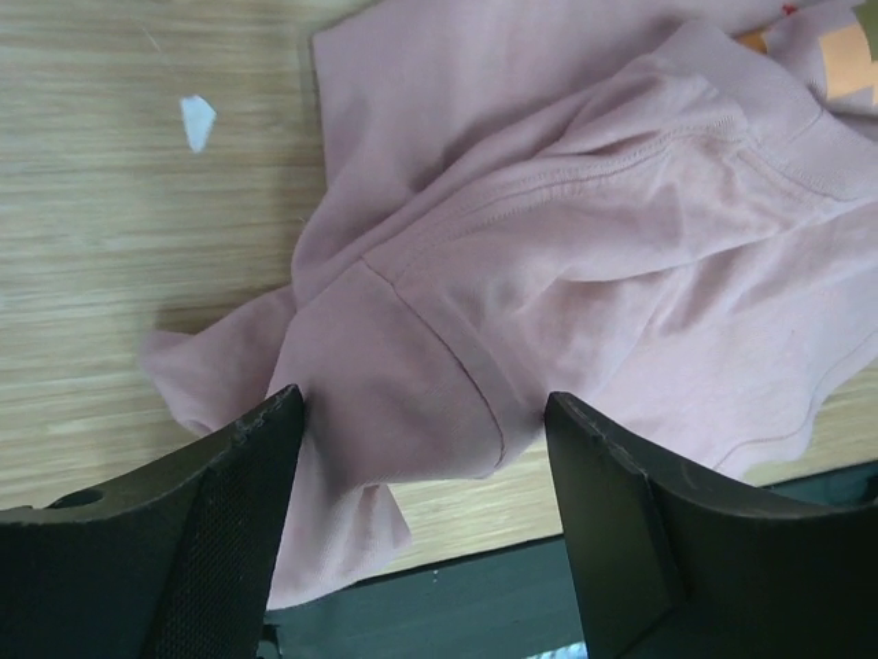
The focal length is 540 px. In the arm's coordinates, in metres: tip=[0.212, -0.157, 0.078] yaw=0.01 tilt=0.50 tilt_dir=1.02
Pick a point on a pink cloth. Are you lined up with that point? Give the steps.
Pink cloth: pixel (645, 240)
Going straight down, the gripper lands at: (428, 398)
Offset right in the image ≈ 0.081 m
Offset up in the image ≈ 0.032 m
Image right, in the arm's axes = (cos(yaw), sin(yaw)) = (cos(0.01), sin(0.01)) = (1.000, 0.010)
Image up, in the arm's axes = (-sin(yaw), cos(yaw)) = (-0.010, 1.000)
Move = offset right * image right + offset up * image up = 0.081 * (1.000, 0.010) + 0.032 * (-0.010, 1.000) = (0.081, 0.033) m
New position = tip + move = (0.212, -0.157) + (0.081, 0.033) = (0.293, -0.124) m
Length of the move = sqrt(0.081^2 + 0.033^2) = 0.087 m
Lined up (within 0.02 m)? 0.087 >= 0.02, so no
